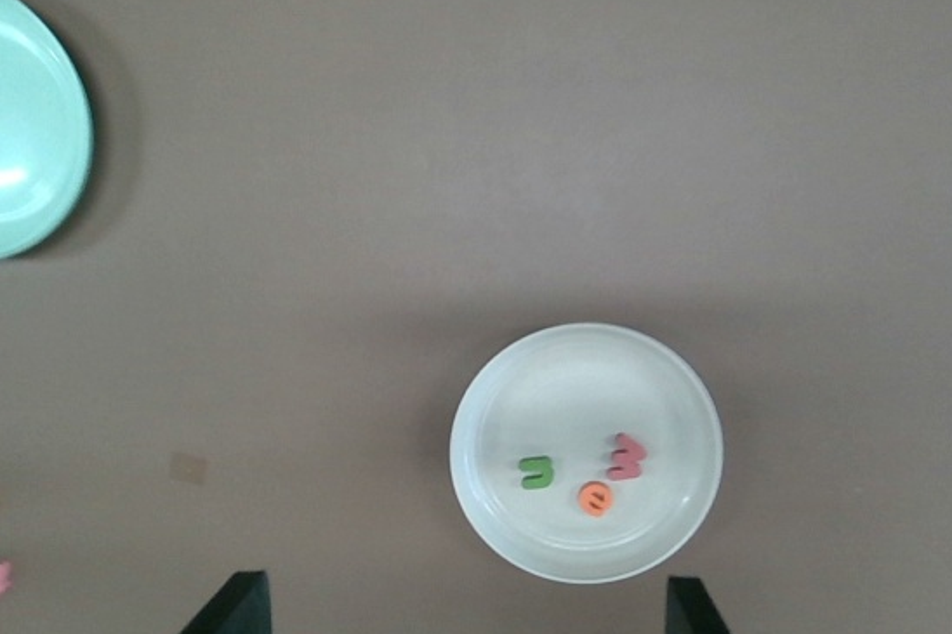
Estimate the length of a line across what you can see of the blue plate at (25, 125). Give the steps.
Physical size ≈ 17.1 cm
Opposite edges: (26, 6), (26, 249)
Size in pixels = 249 - 6 = 243 px
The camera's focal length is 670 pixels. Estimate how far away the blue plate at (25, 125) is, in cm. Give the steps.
Distance from the camera = focal length × physical size / size in pixels = 670 × 17.1 / 243 = 47.1 cm
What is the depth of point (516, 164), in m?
0.49
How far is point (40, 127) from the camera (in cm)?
49.5
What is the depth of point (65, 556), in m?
0.56
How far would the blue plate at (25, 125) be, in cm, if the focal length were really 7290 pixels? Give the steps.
Distance from the camera = focal length × physical size / size in pixels = 7290 × 17.1 / 243 = 513.0 cm
